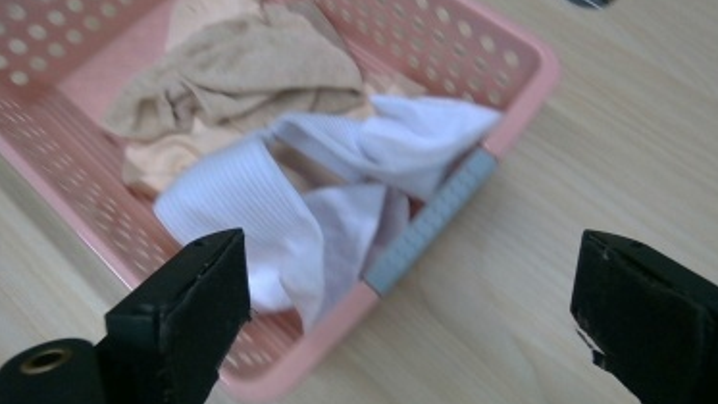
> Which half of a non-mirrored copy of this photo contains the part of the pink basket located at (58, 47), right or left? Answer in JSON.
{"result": "left"}
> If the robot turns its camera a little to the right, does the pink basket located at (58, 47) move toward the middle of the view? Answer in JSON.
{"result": "no"}
